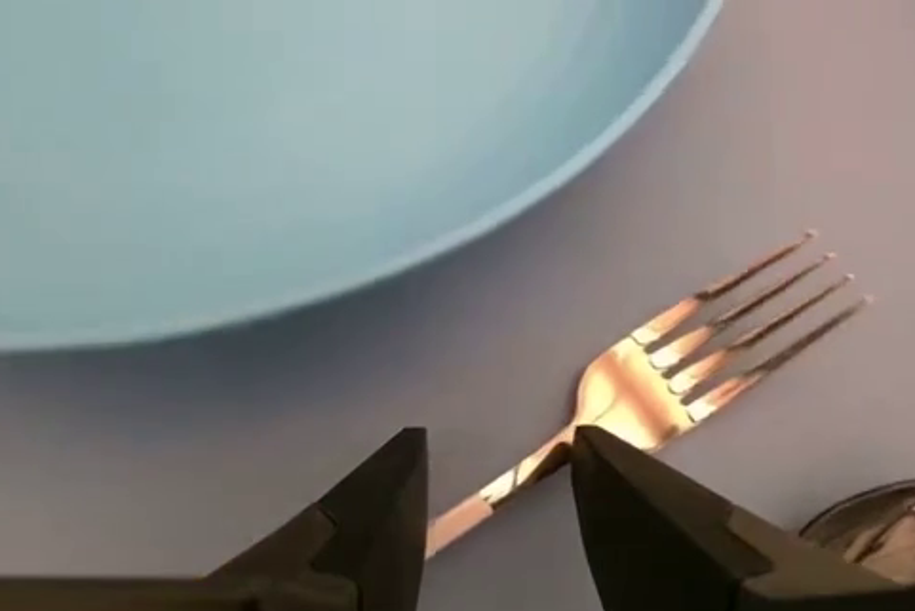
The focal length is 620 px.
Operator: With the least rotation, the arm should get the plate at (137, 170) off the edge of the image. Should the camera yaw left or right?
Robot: right
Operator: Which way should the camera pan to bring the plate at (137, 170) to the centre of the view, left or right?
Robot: left
